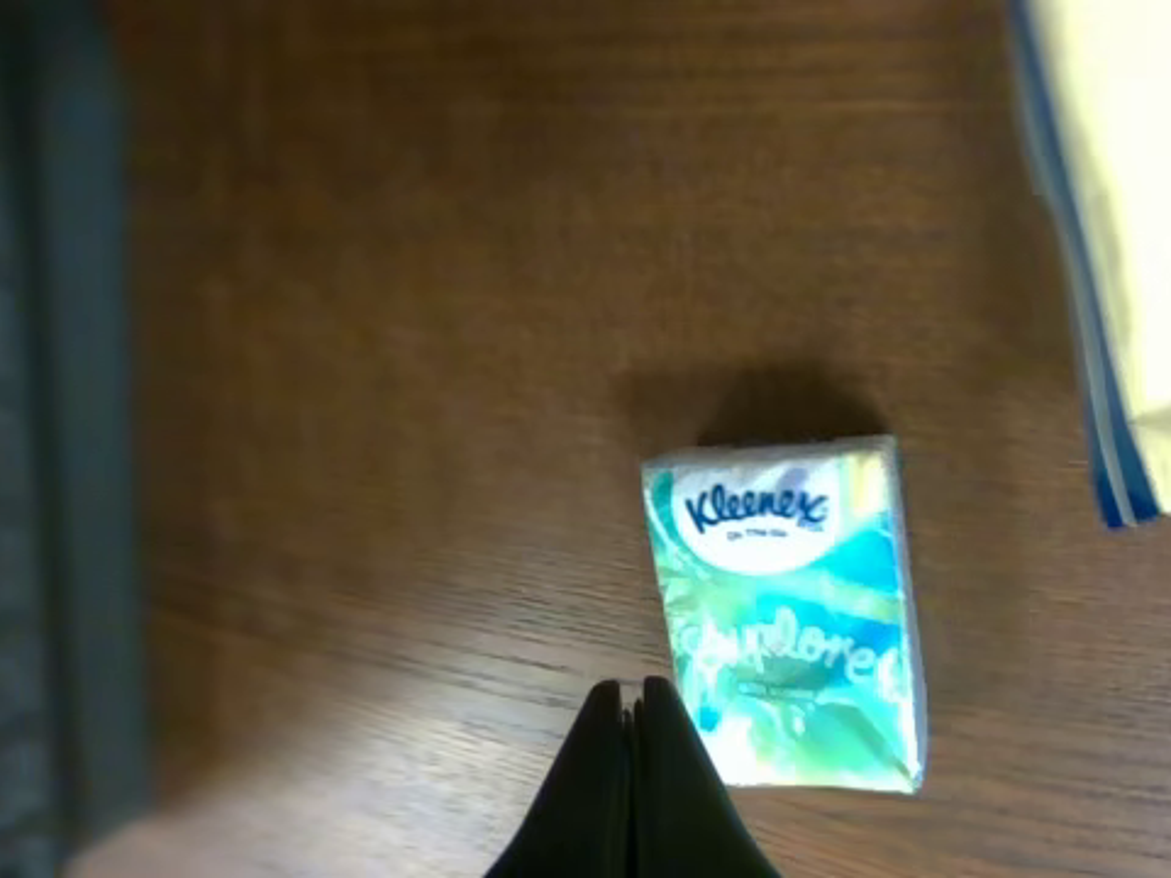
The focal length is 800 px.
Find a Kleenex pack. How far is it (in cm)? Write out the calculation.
Location: (777, 520)
Opposite edges: (768, 449), (805, 784)
Span in the image = √((805 − 768)² + (784 − 449)²) = 337 px
Real span ≈ 7.3 cm
Distance from the camera = focal length × real span / span in the image = 800 × 7.3 / 337 = 17.3 cm
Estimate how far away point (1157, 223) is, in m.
0.137
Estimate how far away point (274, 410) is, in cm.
25.2
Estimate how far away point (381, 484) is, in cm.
24.0
